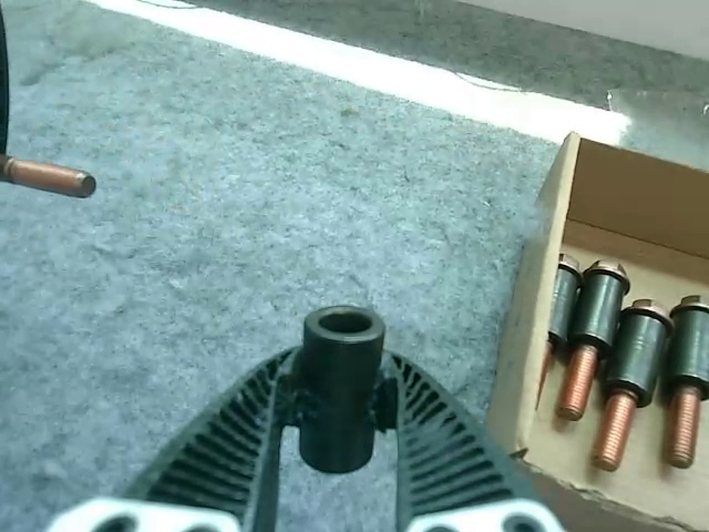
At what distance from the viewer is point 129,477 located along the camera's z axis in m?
0.172

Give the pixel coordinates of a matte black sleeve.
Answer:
(343,331)

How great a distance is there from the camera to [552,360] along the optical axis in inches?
8.25

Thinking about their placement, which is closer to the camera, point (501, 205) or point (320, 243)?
point (320, 243)

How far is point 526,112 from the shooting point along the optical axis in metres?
0.319

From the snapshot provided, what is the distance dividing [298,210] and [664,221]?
17.9cm

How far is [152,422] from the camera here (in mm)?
184

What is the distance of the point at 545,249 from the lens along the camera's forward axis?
182 mm

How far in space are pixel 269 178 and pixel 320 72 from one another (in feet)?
0.348

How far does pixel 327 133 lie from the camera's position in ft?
0.955

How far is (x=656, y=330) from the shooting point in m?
0.202

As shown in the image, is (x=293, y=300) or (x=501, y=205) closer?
(x=293, y=300)

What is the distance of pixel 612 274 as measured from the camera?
217 millimetres

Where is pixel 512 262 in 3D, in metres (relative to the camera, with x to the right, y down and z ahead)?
(0.070, -0.002, 0.243)

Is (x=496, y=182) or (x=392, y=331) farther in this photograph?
(x=496, y=182)

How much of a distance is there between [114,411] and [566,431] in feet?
0.558

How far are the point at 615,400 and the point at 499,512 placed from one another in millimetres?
141

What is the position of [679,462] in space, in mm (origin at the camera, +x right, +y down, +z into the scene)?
(113, 71, 180)
